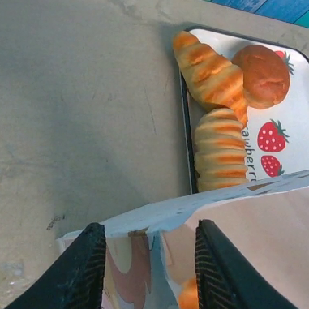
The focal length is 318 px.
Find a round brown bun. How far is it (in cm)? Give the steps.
Position in the image: (262, 74)
Endpoints: (254, 45), (275, 104)
Size in the image = sqrt((275 - 254)**2 + (104 - 45)**2) = 63 px
Physical size ~ 9.1 cm
Distance = focal length * physical size / size in the image = 318 * 9.1 / 63 = 45.9 cm
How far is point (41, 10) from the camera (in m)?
0.390
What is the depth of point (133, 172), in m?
0.367
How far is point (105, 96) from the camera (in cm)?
38.6
